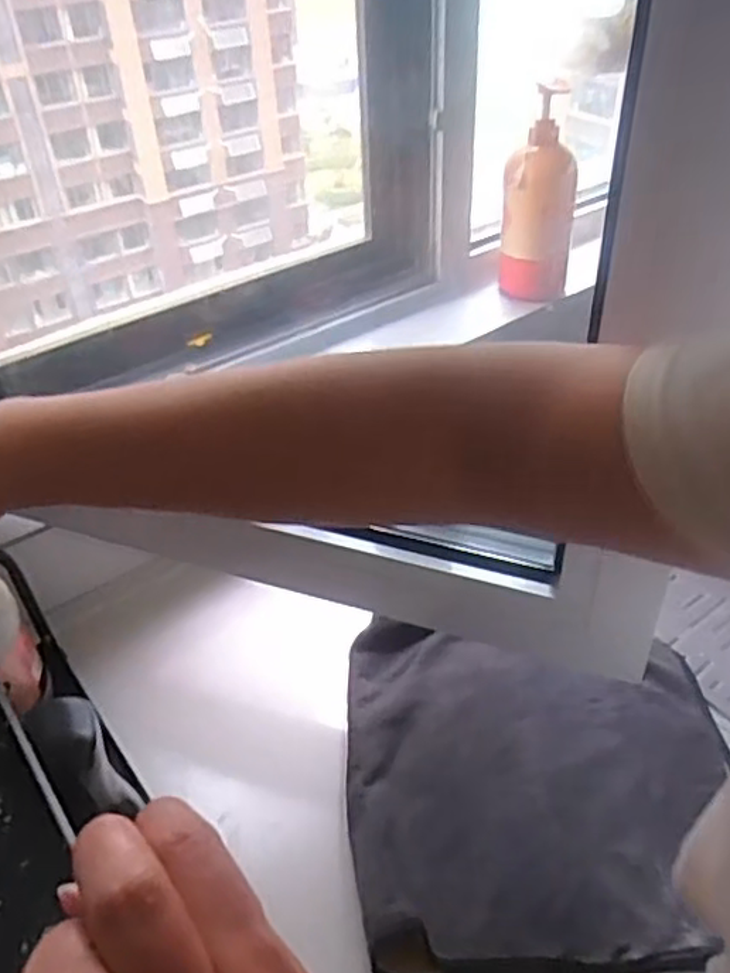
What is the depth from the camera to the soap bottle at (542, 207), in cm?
96.9
